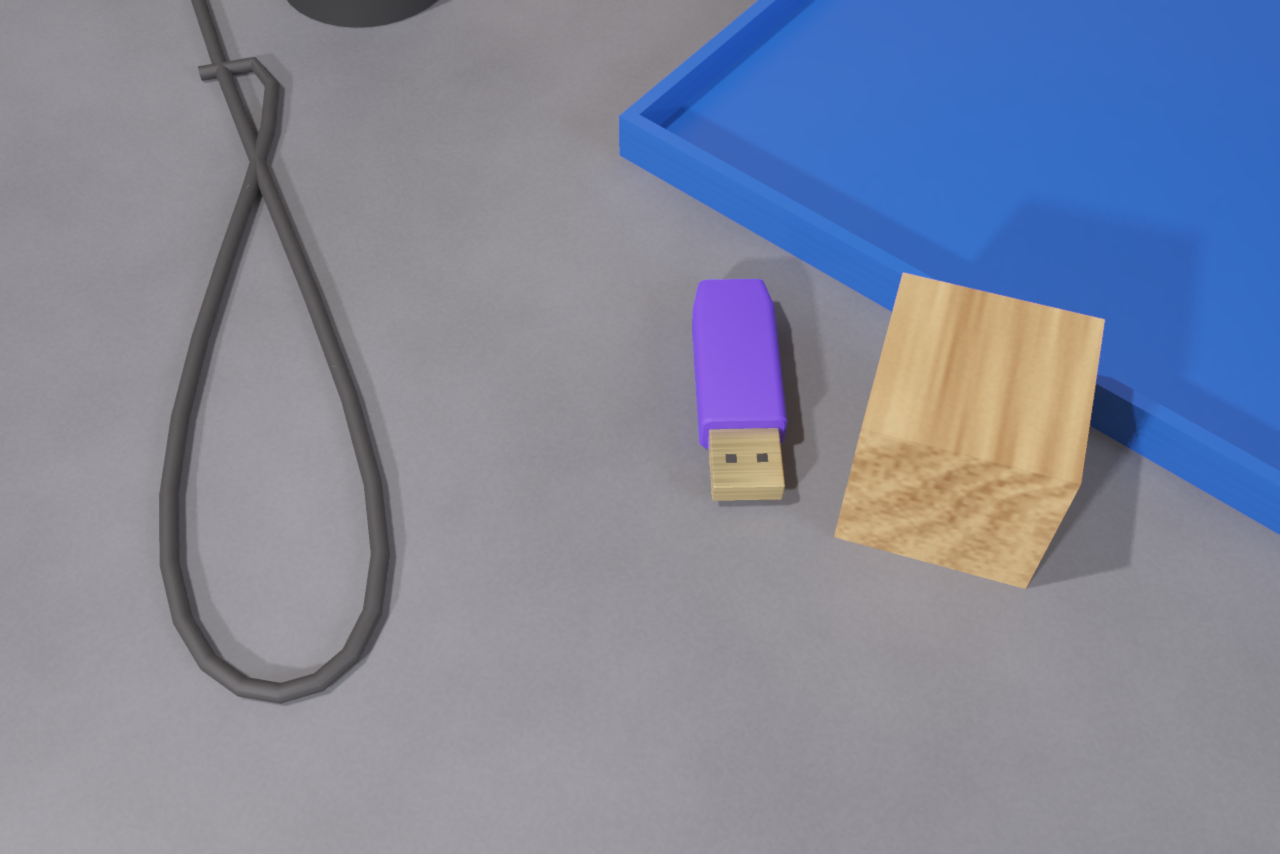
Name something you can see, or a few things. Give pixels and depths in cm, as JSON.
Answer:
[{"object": "plug", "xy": [739, 388], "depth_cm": 22.5}]

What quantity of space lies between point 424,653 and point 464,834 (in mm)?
30

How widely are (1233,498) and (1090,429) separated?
2.6cm

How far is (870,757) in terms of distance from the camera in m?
0.196

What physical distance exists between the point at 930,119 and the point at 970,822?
14.8cm

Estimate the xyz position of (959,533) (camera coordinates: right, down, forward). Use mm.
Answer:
(51, 17, 206)

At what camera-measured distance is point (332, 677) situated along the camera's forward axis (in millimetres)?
201

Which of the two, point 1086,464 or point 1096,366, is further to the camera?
point 1086,464

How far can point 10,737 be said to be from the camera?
198 mm

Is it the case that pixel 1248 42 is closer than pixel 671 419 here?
No

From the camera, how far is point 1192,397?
23.1cm

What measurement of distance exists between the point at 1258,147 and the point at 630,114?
0.428 feet

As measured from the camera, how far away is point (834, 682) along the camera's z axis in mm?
203

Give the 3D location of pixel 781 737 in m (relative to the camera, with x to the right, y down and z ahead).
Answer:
(0.022, 0.048, 0.198)

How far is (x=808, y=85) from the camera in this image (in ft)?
0.915

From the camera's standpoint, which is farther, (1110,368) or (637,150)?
(637,150)

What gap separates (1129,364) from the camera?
23.6 centimetres

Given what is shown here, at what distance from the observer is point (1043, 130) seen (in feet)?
0.889
